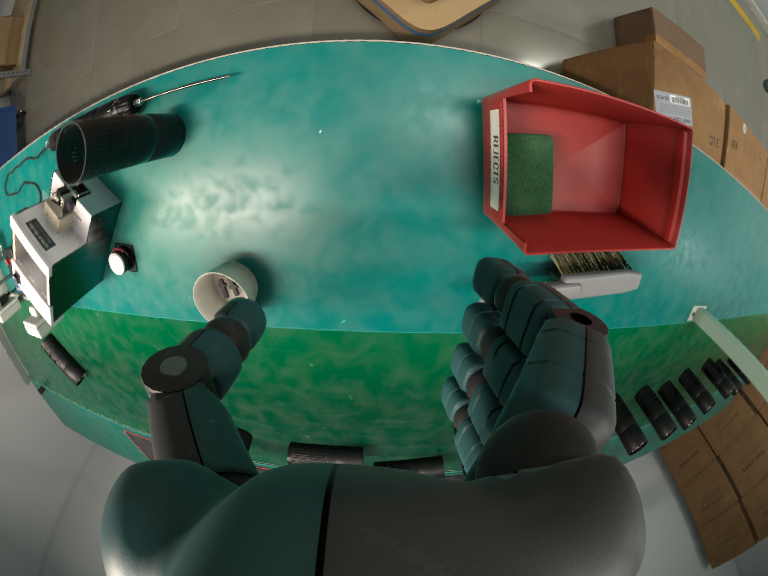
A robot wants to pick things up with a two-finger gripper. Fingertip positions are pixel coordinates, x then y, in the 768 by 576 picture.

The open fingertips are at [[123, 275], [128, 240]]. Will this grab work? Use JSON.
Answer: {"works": true}

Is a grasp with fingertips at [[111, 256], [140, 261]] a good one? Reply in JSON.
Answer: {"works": false, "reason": "blocked"}

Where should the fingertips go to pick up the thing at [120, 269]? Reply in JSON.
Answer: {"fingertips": [[123, 278], [127, 235]]}

